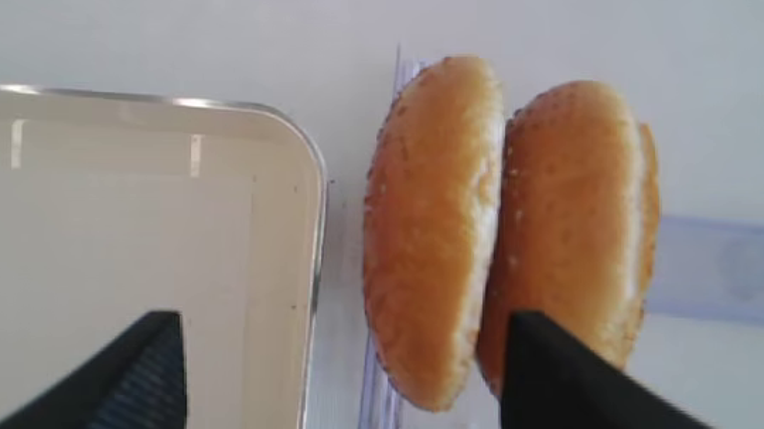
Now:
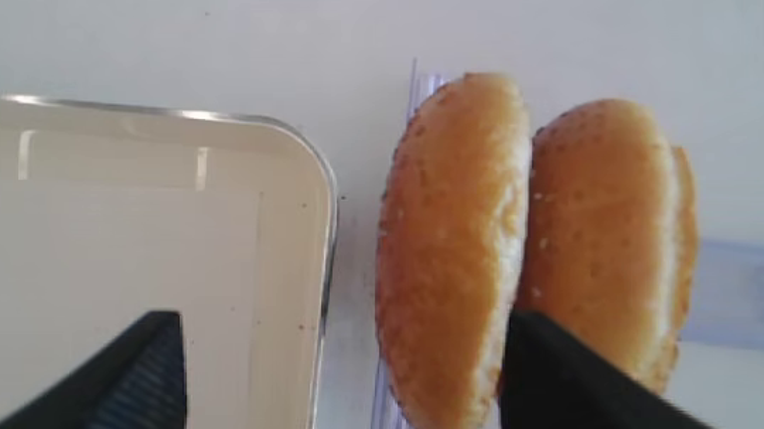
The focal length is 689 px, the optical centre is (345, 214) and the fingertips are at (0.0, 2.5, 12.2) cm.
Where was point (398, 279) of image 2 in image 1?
[382, 250]
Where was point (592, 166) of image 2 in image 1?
[562, 142]
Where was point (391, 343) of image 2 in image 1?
[377, 311]
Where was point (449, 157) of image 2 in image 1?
[428, 134]
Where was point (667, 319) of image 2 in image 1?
[633, 282]
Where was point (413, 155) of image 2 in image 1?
[396, 133]
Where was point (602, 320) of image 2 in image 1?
[572, 284]
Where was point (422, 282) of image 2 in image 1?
[405, 251]
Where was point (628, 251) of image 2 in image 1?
[596, 219]
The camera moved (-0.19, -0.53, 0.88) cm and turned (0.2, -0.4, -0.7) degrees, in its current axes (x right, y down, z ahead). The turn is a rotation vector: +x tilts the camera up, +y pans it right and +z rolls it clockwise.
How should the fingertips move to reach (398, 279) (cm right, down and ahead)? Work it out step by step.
In image 1: (382, 250)
Lens distortion: small
With the camera's turn undone = (382, 250) rotated by (-0.2, 0.4, 0.7) degrees = (386, 253)
Shift in y = 253 - 279 = -26 px
Pixels from centre = 253 - 214 = 39 px
Depth = (focal length * move down - pixels from centre * move ahead) / shift = (689 * (-0.53) - 39 * 0.88) / (-26) = (-365.17 - 34.32) / (-26) = -399.49 / (-26) = 15.4 cm
Right of the camera = (x - centre x) * depth / focal length = (398 - 345) * 15.4 / 689 = 1.2 cm
Down from the camera = (y - centre y) * depth / focal length = (279 - 214) * 15.4 / 689 = 1.5 cm
From the fingertips = (right, down, depth) - fingertips = (1.2, 1.5, 15.4) - (0.0, 2.5, 12.2) = (1.2, -1.0, 3.2) cm
Between the fingers? no
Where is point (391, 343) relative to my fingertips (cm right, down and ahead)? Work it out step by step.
In image 1: (377, 311)
Lens distortion: small
With the camera's turn undone = (377, 311) rotated by (-0.2, 0.4, 0.7) degrees = (381, 314)
Shift in y = 314 - 343 = -29 px
Pixels from centre = 314 - 214 = 100 px
Depth = (focal length * move down - pixels from centre * move ahead) / shift = (689 * (-0.53) - 100 * 0.88) / (-29) = (-365.17 - 88) / (-29) = -453.17 / (-29) = 15.6 cm
Right of the camera = (x - centre x) * depth / focal length = (391 - 345) * 15.6 / 689 = 1.0 cm
Down from the camera = (y - centre y) * depth / focal length = (343 - 214) * 15.6 / 689 = 2.9 cm
From the fingertips = (right, down, depth) - fingertips = (1.0, 2.9, 15.6) - (0.0, 2.5, 12.2) = (1.0, 0.4, 3.4) cm
Between the fingers? no
